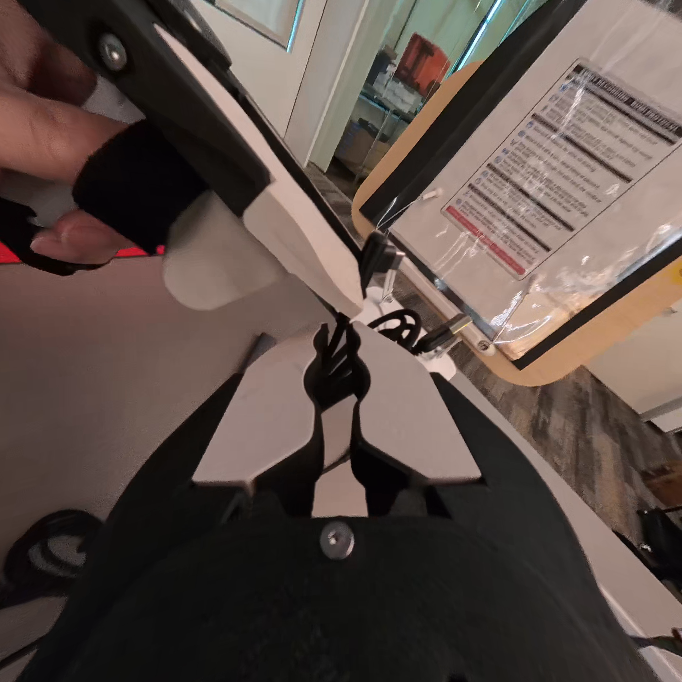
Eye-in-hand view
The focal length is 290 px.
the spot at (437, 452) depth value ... 7.0 cm
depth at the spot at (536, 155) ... 30.5 cm
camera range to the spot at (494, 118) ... 32.0 cm
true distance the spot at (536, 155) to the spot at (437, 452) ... 37.5 cm
